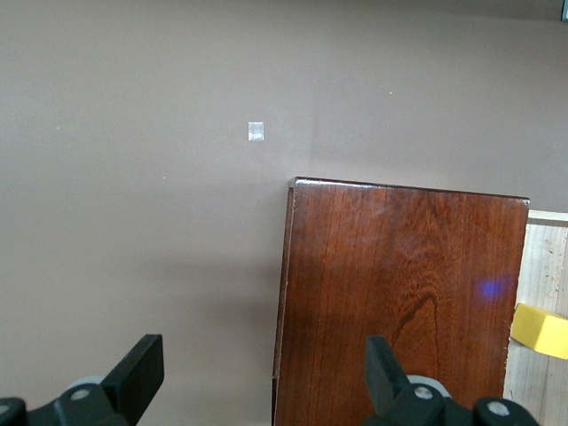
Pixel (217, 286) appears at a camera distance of 22.5 inches.
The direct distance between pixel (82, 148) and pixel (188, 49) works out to 9.1 inches.
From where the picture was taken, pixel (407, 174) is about 22.6 inches away.
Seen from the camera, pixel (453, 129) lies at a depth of 22.5 inches.
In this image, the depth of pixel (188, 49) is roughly 21.2 inches.
